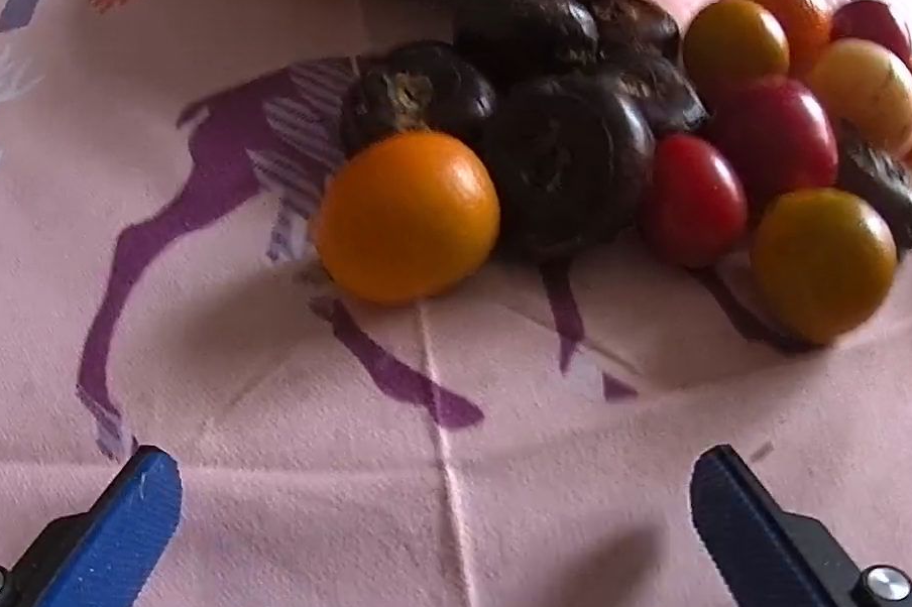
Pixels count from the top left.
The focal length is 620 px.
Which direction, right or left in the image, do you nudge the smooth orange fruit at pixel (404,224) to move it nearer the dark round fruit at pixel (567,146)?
right

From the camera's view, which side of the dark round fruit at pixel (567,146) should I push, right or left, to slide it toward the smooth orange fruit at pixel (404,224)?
right

